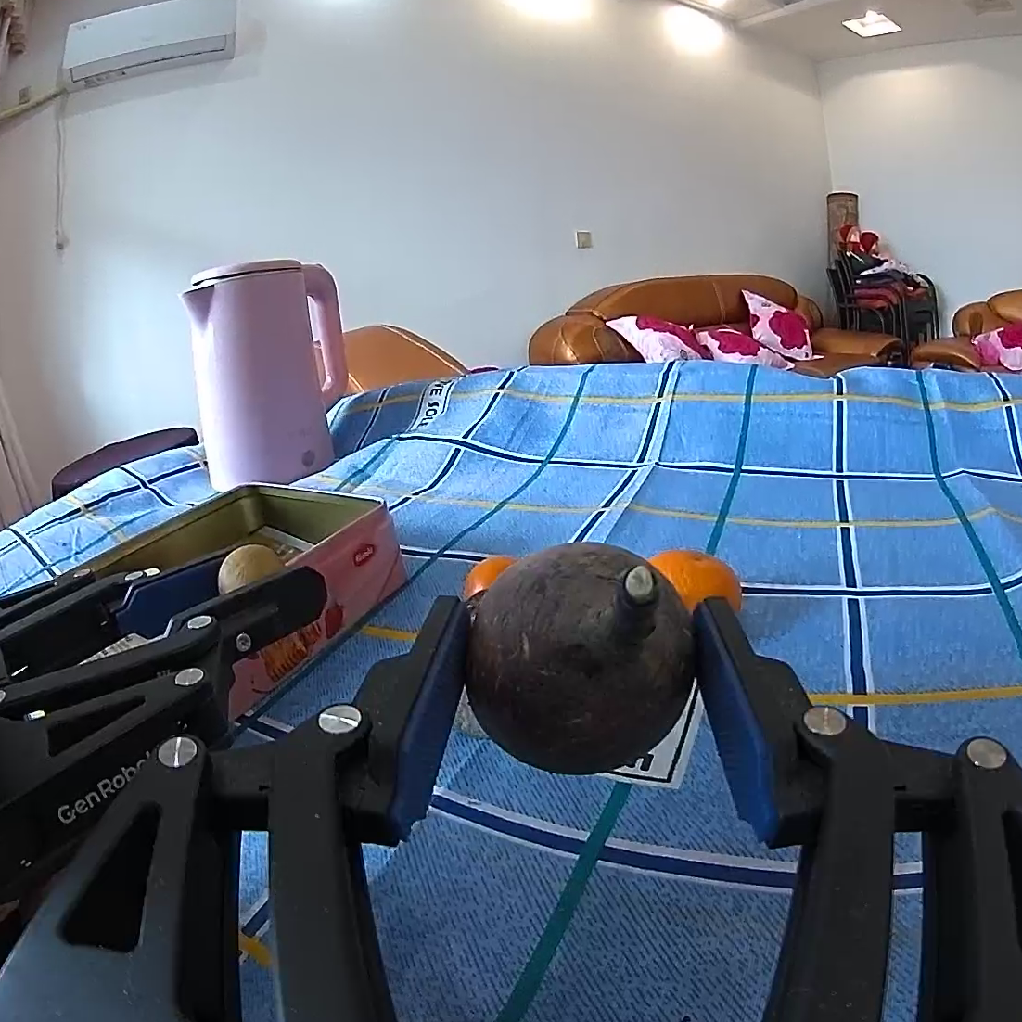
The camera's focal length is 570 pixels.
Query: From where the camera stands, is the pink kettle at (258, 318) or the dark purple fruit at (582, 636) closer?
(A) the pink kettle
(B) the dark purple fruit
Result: B
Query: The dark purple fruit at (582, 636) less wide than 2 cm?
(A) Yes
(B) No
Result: B
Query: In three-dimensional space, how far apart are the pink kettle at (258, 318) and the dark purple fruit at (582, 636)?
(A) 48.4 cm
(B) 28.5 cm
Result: A
